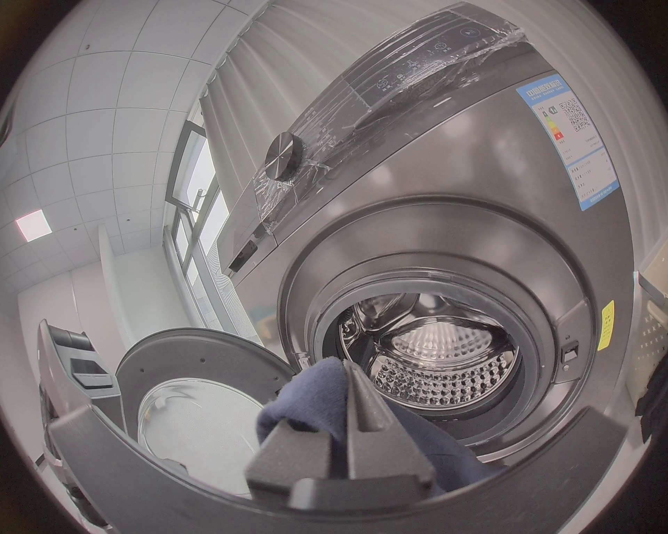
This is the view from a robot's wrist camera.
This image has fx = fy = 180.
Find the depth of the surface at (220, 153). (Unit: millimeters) I'd estimate 1150 millimeters.
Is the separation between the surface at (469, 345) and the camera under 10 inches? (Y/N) N
